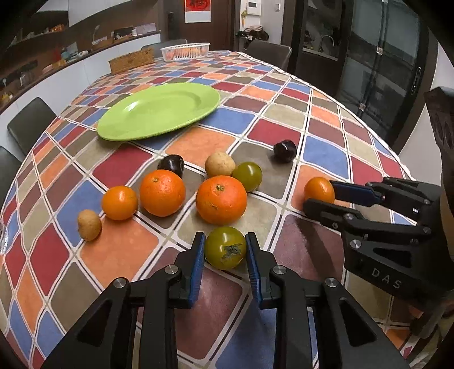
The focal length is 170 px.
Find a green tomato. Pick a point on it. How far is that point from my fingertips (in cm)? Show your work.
Where the fingertips would meet: at (224, 238), depth: about 13.1 cm
Green tomato: at (225, 251), depth: about 10.4 cm
Forward = object depth - fingertip depth = 10.4 - 13.1 = -2.7 cm
Right of the fingertips: about 0.0 cm
Down from the fingertips: about 0.1 cm
Total distance = sqrt(forward^2 + right^2 + down^2) = sqrt((-2.7)^2 + 0.0^2 + 0.1^2) = 2.7 cm
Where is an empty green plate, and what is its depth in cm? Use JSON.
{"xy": [159, 111], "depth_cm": 26.3}
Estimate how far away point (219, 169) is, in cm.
15.5
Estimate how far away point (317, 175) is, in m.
0.181
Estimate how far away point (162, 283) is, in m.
0.067
